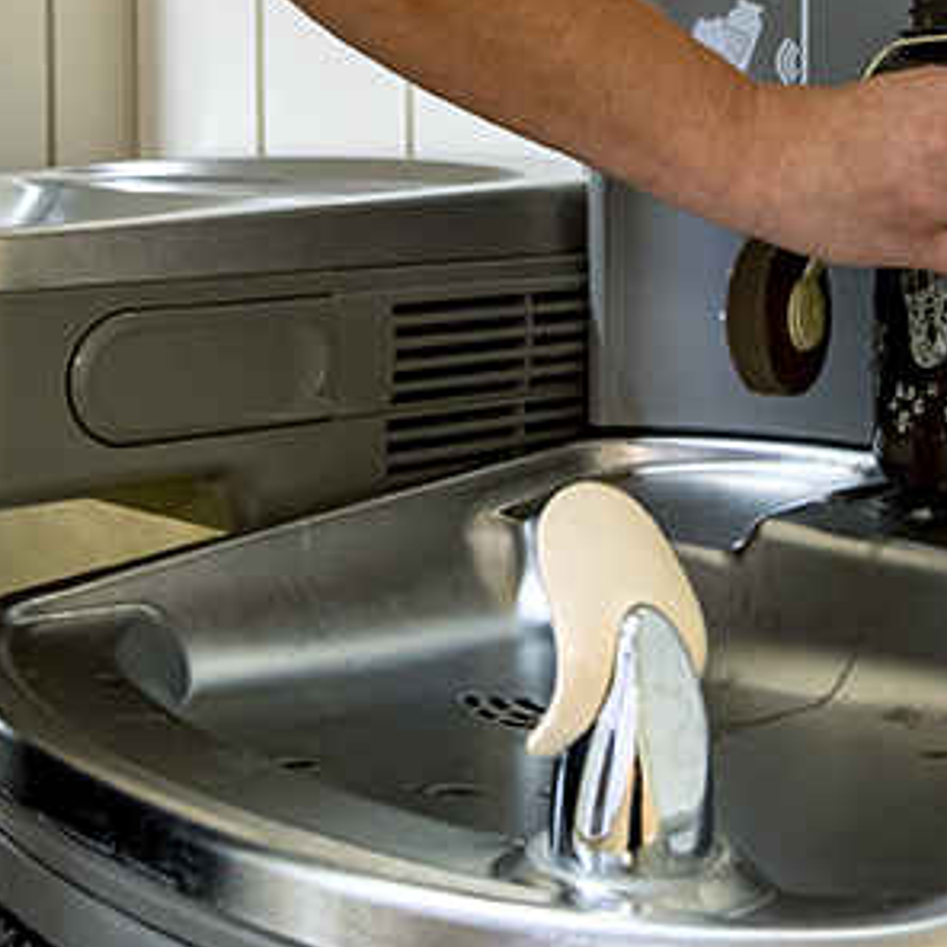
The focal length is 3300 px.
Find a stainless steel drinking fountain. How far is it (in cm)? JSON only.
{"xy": [161, 334], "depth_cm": 131.8}
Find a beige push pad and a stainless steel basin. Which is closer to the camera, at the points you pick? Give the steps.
Beige push pad: at (599, 599), depth ≈ 93.4 cm
Stainless steel basin: at (836, 711), depth ≈ 118.2 cm
Comparison: 93.4 < 118.2
Closer: beige push pad
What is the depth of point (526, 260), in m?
1.430
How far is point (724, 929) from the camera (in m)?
0.899
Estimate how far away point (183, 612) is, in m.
1.245
